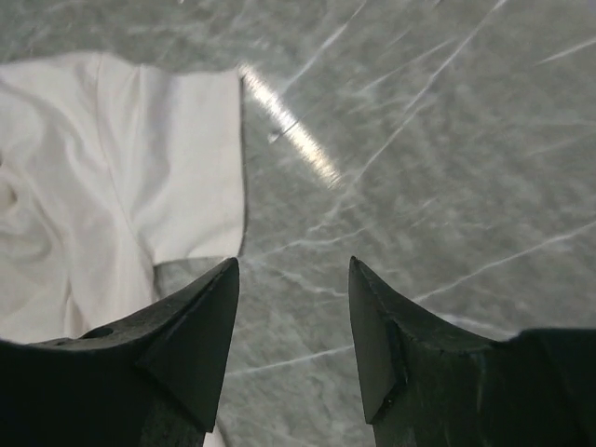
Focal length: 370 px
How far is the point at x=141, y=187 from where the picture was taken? Around 37.8 centimetres.
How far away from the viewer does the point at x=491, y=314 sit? It's 32.6 centimetres away.
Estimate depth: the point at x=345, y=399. Roughly 34.2 centimetres.
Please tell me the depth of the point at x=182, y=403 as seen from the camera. Close to 8.4 centimetres.
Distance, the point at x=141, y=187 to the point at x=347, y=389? ~28.7 centimetres
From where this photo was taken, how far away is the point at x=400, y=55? It's roughly 34.6 centimetres from the lens.
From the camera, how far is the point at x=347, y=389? 34.2 centimetres or so.
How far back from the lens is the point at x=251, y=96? About 36.6 centimetres from the camera.
